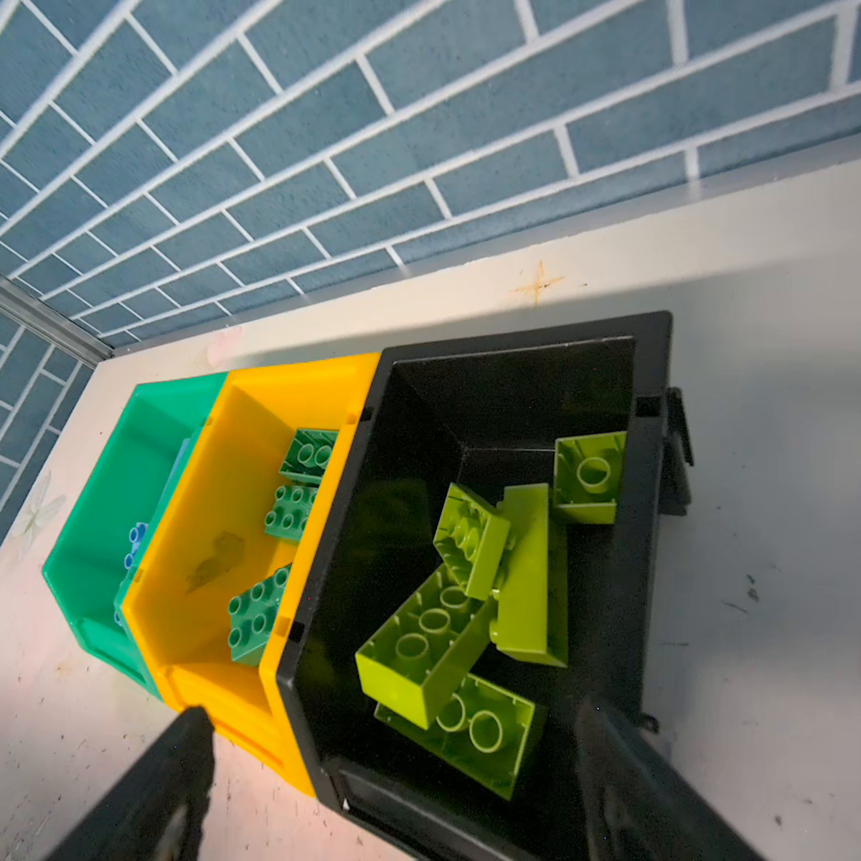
If the image were rotated 180 degrees, which side would the yellow bin at pixel (214, 554) be on, left or right?
(A) right
(B) left
A
If this photo were mirrored side-to-side, on which side of centre would the yellow bin at pixel (214, 554) be: right or left?
(A) right
(B) left
A
